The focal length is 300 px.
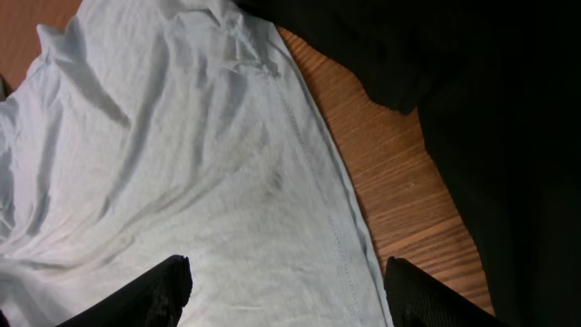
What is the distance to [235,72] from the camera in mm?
220

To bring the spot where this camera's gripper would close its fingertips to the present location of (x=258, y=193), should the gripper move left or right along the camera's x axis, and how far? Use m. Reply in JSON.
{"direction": "left", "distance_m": 0.022}

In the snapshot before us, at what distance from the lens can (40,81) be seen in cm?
36.2

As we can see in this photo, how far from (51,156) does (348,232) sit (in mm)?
390

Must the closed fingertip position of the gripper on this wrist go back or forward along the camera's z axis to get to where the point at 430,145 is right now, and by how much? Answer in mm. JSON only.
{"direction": "forward", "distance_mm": 58}

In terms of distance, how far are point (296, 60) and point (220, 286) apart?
198 millimetres

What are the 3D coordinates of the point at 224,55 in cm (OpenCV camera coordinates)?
(-4.8, -8.1, 22.4)

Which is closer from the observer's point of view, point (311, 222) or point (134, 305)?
point (134, 305)

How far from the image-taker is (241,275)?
243 mm

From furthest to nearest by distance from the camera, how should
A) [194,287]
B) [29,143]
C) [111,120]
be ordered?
[29,143] > [111,120] > [194,287]

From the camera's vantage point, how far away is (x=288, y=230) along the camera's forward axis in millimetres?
216

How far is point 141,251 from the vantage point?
30.6cm

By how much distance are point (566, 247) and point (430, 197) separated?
61 mm

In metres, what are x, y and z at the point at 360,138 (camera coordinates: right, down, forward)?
(0.045, -0.015, 0.182)

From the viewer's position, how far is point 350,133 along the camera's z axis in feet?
0.607

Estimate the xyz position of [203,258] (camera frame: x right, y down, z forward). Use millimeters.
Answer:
(-75, 85, 262)

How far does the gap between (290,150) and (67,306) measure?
0.423m

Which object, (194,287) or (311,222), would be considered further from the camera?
(194,287)

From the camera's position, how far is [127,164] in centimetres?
29.8

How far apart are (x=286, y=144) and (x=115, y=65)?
20.4 centimetres

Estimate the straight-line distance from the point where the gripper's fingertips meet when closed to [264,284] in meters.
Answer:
0.153

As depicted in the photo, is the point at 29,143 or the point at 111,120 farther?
the point at 29,143

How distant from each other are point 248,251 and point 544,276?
0.184 m

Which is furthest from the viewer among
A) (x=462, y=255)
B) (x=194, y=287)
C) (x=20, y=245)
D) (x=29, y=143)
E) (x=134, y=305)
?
(x=20, y=245)

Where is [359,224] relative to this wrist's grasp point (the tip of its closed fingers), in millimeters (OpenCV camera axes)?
(47, 5, 95)

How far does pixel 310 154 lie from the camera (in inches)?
7.86

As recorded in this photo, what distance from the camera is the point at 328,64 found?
0.611 feet
